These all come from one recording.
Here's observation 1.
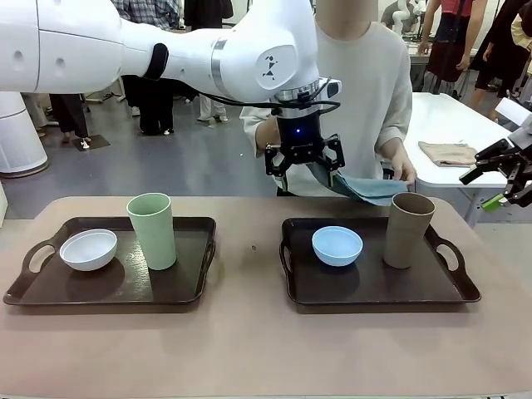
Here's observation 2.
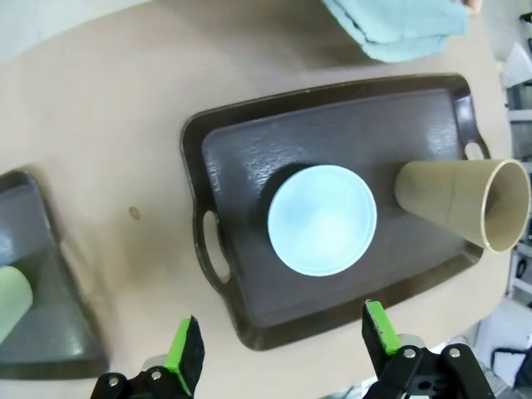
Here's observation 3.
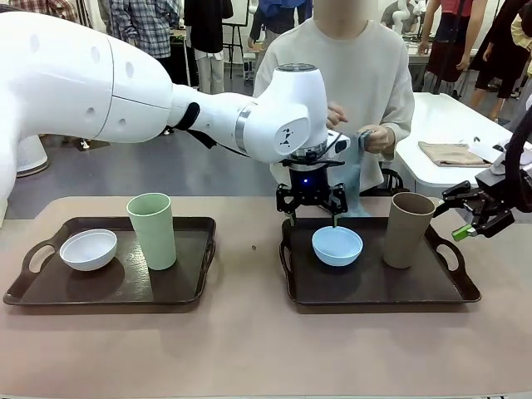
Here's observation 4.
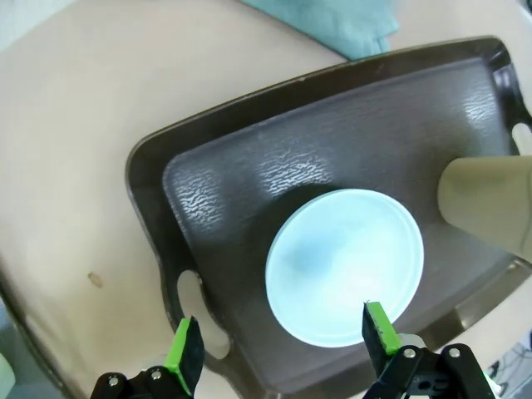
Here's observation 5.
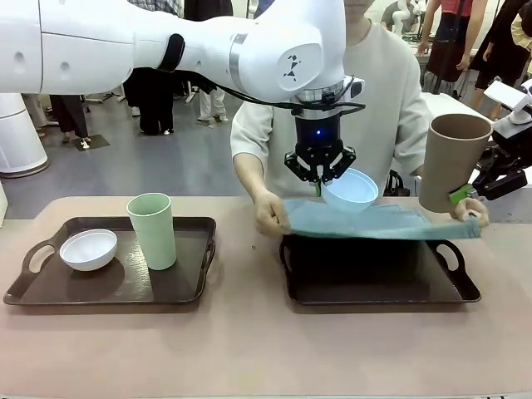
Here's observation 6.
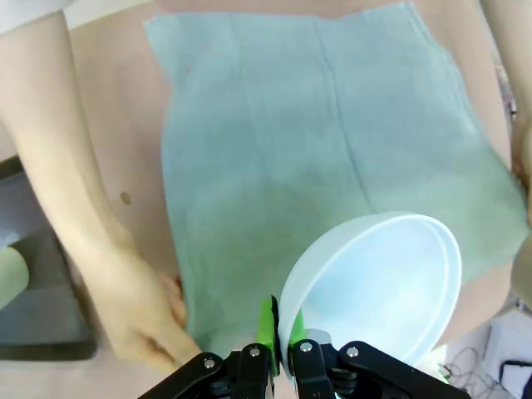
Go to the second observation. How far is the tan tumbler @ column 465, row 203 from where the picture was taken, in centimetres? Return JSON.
{"value_cm": 23.1}
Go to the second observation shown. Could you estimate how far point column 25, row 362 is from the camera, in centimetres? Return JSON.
{"value_cm": 29.7}
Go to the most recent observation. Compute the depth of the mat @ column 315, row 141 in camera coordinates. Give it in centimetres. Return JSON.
{"value_cm": 33.9}
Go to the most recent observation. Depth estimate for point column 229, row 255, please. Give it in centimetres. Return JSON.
{"value_cm": 33.8}
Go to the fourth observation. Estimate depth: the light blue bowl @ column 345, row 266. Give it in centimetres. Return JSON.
{"value_cm": 20.9}
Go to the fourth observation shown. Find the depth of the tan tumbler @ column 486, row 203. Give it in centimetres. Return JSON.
{"value_cm": 19.1}
